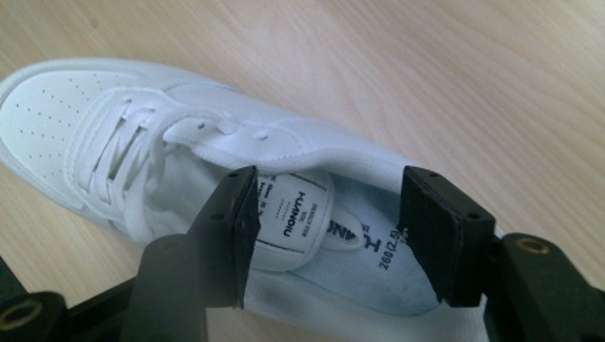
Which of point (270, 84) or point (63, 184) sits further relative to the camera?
point (270, 84)

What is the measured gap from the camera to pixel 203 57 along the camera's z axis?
8.74 inches

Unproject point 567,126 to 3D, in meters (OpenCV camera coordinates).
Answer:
(0.182, -0.031, 0.211)

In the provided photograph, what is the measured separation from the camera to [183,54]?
223 mm

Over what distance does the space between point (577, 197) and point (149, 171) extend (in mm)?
263

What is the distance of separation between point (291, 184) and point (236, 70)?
4.59 inches

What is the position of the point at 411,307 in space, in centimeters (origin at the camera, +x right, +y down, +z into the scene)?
(5.6, 7.0, 15.8)

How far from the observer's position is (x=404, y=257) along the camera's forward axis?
0.16 meters

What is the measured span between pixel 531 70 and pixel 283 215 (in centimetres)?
20.4

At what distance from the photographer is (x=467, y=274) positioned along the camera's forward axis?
74 millimetres

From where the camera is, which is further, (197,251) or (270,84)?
(270,84)

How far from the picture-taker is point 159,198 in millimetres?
128

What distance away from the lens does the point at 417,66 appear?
0.713 ft

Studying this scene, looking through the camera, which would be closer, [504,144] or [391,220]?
[391,220]

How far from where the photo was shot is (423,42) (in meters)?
0.22

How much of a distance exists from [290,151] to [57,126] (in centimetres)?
12.7

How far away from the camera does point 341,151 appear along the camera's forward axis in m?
0.12
